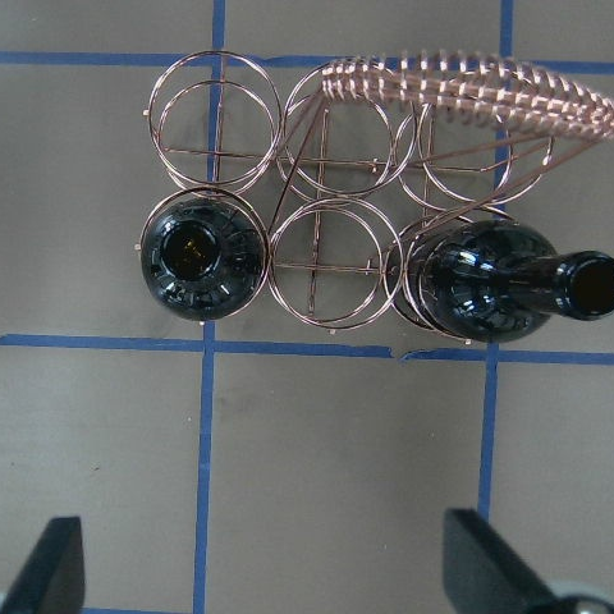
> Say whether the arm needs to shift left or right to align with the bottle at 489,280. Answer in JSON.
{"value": "right"}
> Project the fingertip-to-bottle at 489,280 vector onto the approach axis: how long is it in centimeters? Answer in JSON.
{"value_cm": 16.0}
